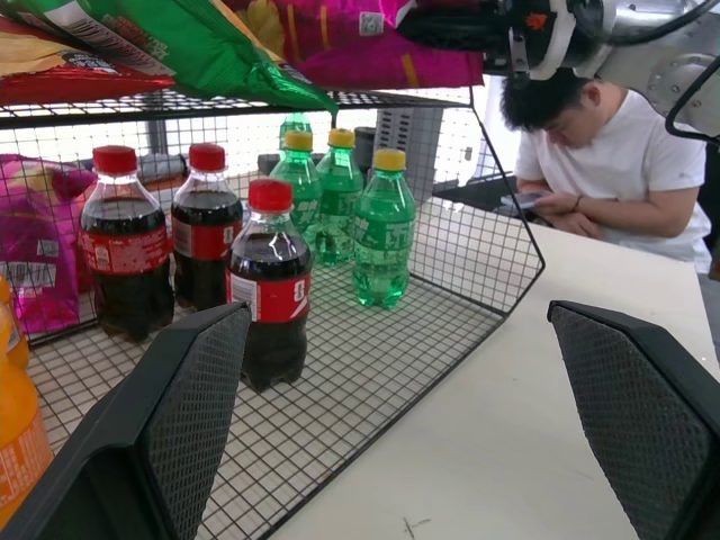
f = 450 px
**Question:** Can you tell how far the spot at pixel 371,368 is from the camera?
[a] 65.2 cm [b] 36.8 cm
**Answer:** b

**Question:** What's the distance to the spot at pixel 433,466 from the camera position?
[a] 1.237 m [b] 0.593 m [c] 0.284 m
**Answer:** c

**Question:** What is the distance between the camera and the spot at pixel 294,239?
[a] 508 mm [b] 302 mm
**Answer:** b

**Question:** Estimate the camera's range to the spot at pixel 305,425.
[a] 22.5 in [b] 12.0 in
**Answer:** b

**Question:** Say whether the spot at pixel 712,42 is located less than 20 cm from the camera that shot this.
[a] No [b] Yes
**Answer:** a

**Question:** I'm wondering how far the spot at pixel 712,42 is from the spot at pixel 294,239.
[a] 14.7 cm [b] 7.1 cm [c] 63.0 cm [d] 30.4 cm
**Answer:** d

